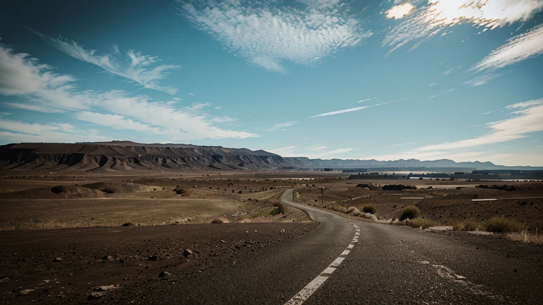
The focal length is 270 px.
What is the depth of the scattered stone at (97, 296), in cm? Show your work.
Edge pixels: (87, 296), (105, 294)
Real size ≈ 35.2 cm
Size in pixels = √((105 − 87)² + (296 − 294)²) = 18 px
Distance from the camera = focal length × real size / size in pixels = 270 × 35.2 / 18 = 528.0 cm
